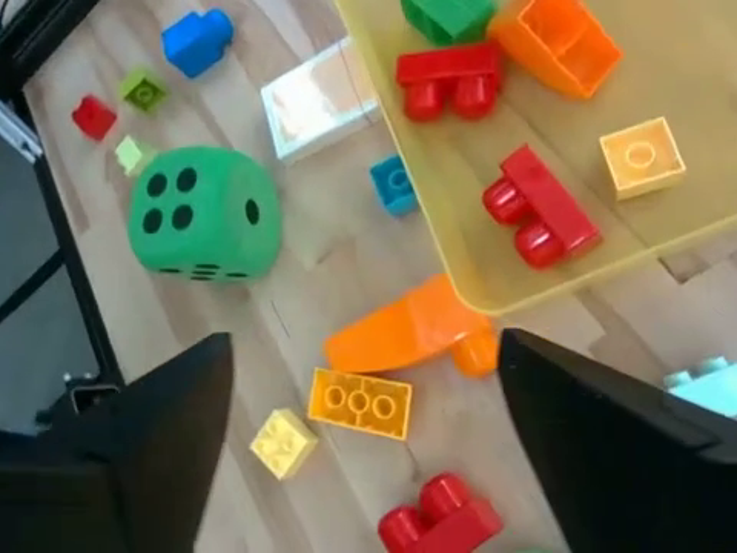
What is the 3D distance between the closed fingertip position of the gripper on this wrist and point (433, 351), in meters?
0.18

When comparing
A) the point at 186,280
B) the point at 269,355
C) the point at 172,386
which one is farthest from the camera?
the point at 186,280

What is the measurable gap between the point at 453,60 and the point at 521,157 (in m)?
0.08

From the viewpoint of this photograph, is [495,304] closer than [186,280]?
Yes

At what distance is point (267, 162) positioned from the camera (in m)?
0.39

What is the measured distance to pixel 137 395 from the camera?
0.07 metres

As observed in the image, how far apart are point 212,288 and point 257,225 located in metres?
0.08

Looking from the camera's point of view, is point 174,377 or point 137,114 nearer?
point 174,377

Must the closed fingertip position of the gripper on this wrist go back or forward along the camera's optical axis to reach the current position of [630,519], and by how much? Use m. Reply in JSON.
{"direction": "back", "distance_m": 0.038}

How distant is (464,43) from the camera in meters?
0.33

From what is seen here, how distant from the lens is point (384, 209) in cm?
34.6

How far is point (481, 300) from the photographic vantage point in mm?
298

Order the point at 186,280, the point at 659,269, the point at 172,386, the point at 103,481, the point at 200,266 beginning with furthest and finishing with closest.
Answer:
1. the point at 186,280
2. the point at 200,266
3. the point at 659,269
4. the point at 172,386
5. the point at 103,481

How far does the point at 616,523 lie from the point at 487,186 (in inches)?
10.50

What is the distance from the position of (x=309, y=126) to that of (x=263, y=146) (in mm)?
55

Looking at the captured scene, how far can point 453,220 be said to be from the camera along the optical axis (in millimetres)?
325

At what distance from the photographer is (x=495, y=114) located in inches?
12.97

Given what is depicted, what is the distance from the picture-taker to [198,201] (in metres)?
0.30

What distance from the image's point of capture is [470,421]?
29.9 centimetres

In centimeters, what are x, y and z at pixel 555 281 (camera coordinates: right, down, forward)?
(10.6, 0.3, 29.5)

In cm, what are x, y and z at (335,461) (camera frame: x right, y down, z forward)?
(-2.2, 11.9, 32.4)

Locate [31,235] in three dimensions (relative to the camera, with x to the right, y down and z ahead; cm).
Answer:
(-34.8, -4.2, 48.9)

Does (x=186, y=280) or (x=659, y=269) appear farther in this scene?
(x=186, y=280)

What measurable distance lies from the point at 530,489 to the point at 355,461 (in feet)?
0.34

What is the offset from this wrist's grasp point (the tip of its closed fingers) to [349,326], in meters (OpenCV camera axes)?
(-0.014, 0.012, 0.196)

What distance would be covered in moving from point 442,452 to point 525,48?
24.0cm

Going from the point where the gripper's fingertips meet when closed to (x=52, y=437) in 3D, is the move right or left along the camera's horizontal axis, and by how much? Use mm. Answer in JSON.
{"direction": "left", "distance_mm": 42}
